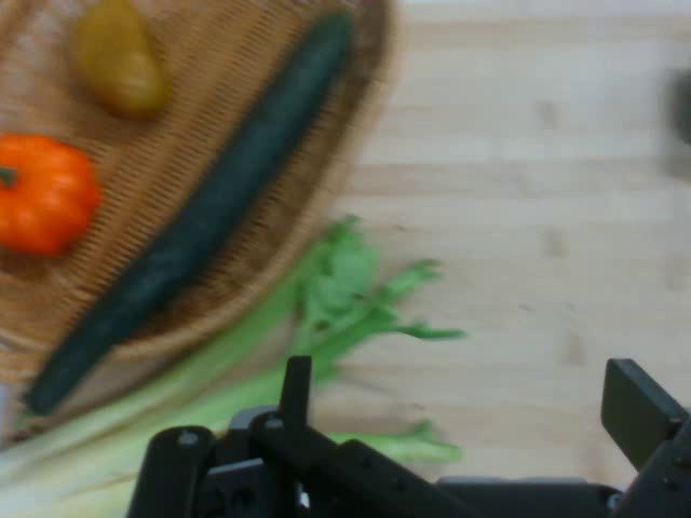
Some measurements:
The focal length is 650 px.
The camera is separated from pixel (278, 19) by forty-nine centimetres.
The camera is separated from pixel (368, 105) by forty-three centimetres.
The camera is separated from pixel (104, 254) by forty-four centimetres.
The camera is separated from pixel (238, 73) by forty-eight centimetres.
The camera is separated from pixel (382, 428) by forty-one centimetres.
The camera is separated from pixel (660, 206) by forty-four centimetres.
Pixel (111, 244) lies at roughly forty-five centimetres from the camera.
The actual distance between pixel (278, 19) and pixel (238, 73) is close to five centimetres.
